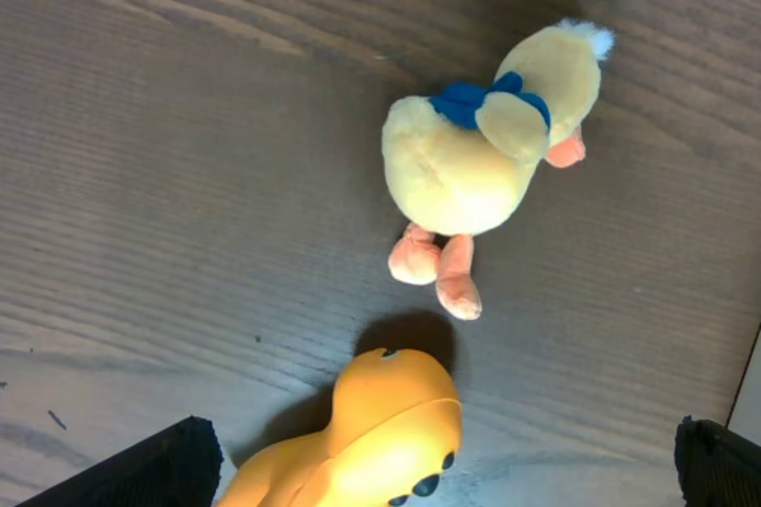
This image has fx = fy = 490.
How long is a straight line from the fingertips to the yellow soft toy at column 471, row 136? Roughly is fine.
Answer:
0.14 m
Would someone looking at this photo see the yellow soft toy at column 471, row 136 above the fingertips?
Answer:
yes
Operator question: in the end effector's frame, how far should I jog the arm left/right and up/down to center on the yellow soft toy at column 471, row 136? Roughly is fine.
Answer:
right: 0.01 m, up: 0.03 m
